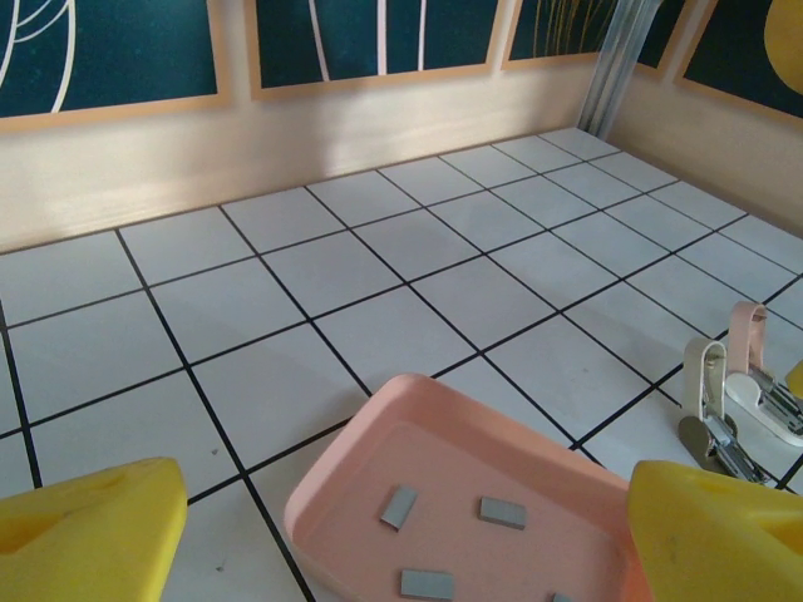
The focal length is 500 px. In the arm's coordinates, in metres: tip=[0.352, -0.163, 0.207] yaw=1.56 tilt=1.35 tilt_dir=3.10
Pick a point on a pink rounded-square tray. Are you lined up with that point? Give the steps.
Pink rounded-square tray: at (540, 458)
Spot straight below the gripper: below the picture
Offset right in the picture: about 0.102 m
Offset up in the picture: about 0.122 m
Picture right, in the arm's axes = (cos(yaw), sin(yaw)) = (cos(1.56), sin(1.56)) = (0.011, 1.000)
Picture up, in the arm's axes = (-sin(yaw), cos(yaw)) = (-1.000, 0.011)
Move = offset right * picture right + offset up * picture up = 0.102 * (0.011, 1.000) + 0.122 * (-1.000, 0.011) = (-0.121, 0.103) m
Target = tip + move = (0.352, -0.163) + (-0.121, 0.103) = (0.231, -0.060) m
Length of the move = sqrt((-0.121)^2 + 0.103^2) = 0.159 m
Lined up (within 0.02 m)? 0.159 >= 0.02, so no
